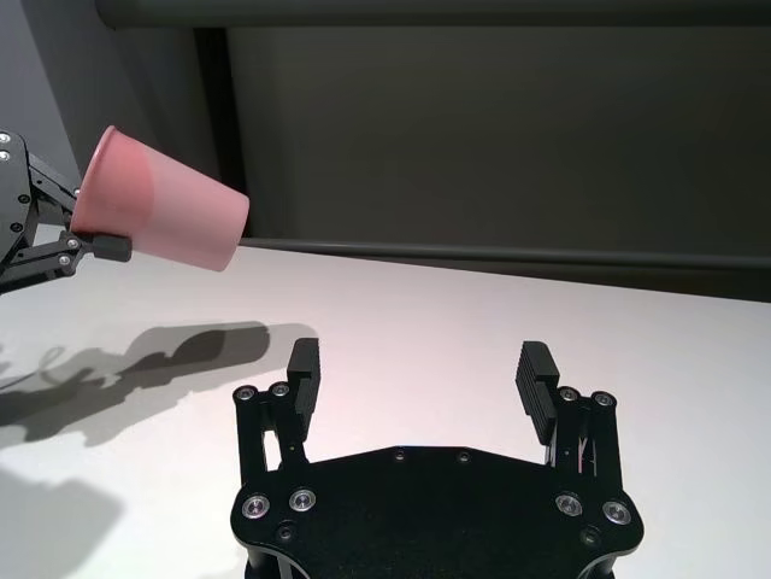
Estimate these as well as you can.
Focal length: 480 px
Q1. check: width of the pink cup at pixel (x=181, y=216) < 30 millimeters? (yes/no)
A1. No

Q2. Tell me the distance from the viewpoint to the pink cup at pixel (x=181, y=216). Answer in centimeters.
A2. ~26.9 centimeters

